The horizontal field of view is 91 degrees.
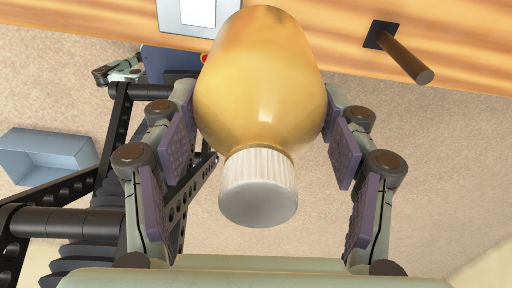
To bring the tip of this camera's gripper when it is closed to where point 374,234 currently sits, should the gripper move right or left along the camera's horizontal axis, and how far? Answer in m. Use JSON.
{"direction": "right", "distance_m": 0.033}

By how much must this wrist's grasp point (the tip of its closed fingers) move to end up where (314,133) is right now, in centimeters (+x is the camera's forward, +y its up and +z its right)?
(-1.4, -1.3, 2.7)

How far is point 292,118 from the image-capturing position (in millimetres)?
108

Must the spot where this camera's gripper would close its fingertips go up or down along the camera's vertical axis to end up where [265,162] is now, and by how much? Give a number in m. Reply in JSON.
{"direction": "down", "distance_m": 0.024}

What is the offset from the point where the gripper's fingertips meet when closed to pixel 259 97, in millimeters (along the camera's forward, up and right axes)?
(-35, 1, -1)

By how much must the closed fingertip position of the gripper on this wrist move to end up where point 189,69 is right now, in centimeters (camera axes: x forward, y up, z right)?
(76.3, 24.7, -23.9)

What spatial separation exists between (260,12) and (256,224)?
0.123 metres

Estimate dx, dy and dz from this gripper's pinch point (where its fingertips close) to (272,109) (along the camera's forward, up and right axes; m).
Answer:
(-0.035, -0.004, 0.005)

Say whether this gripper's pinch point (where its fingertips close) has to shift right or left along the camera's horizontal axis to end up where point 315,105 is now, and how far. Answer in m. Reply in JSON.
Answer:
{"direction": "right", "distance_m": 0.025}

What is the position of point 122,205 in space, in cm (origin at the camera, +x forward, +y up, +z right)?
(49.0, -11.9, -25.8)

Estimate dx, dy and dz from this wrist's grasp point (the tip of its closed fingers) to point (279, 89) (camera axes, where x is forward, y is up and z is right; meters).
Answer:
(-0.033, 0.005, 0.008)

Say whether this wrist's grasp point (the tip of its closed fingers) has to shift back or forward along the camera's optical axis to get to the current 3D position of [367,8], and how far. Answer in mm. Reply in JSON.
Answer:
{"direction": "forward", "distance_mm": 212}

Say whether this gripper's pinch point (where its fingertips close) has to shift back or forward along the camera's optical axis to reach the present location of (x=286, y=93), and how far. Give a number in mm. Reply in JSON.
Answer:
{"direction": "back", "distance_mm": 33}

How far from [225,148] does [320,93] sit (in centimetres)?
5.0

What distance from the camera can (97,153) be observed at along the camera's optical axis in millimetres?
1590

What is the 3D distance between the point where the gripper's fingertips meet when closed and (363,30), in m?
0.315

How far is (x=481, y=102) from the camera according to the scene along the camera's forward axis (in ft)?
4.183

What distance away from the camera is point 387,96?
127.1 cm

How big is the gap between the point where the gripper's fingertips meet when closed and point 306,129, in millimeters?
33

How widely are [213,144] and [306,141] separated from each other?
1.83 inches
